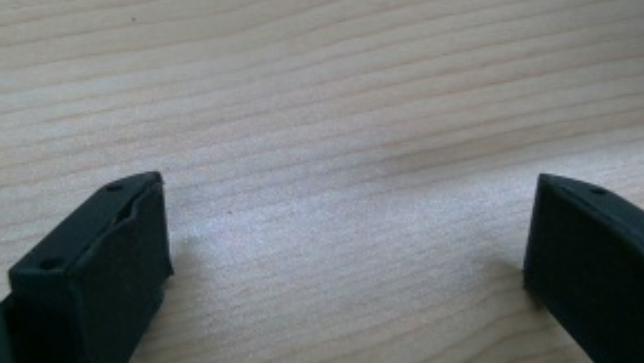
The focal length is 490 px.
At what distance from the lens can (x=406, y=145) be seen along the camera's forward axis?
0.120 m

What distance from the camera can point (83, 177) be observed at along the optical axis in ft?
0.366

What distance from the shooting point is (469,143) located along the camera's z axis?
0.121 m

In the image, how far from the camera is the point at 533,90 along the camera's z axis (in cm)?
13.0

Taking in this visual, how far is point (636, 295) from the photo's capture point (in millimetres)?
67

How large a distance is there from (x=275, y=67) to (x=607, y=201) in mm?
84

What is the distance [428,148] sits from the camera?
12.0cm

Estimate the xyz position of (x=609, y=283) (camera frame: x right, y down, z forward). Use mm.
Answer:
(41, 15, 72)

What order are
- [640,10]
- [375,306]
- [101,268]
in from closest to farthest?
1. [101,268]
2. [375,306]
3. [640,10]

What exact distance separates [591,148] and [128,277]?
11.0 centimetres

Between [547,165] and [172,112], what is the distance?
3.67 inches

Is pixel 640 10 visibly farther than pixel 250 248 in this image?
Yes

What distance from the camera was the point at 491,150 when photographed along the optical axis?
12.1 cm

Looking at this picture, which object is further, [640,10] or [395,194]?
[640,10]

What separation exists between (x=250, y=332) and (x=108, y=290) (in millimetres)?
37

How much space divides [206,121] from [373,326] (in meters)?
0.063

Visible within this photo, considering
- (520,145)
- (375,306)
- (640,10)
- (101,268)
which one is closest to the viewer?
(101,268)

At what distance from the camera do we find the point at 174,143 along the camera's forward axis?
0.384 feet

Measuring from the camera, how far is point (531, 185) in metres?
0.116

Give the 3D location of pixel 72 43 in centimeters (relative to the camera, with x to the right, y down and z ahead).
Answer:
(-7.0, -3.9, 13.0)

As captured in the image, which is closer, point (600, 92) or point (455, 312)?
point (455, 312)

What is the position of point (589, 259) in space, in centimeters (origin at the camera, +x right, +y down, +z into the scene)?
(4.1, 1.2, 7.5)

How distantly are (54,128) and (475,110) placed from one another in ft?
0.350
